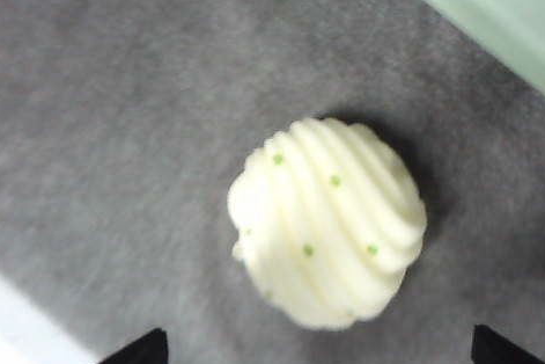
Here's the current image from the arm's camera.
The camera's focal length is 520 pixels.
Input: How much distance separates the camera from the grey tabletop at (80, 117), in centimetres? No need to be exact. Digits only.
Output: 17
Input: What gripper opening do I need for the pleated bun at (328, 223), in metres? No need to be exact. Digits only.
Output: 0.06
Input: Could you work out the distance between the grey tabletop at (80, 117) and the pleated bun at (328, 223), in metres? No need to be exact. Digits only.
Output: 0.09
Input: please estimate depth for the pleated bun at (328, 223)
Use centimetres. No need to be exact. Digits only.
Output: 13
